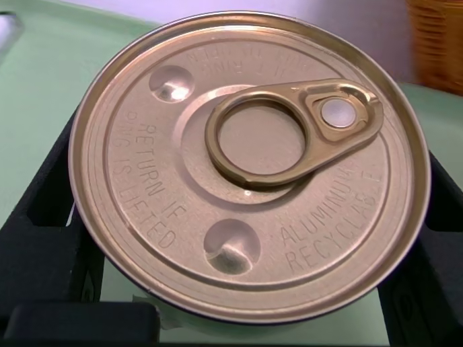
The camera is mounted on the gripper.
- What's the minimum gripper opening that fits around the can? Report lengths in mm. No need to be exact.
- Somewhere near 67 millimetres.
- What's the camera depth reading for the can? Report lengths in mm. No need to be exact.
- The camera is 78 millimetres from the can.
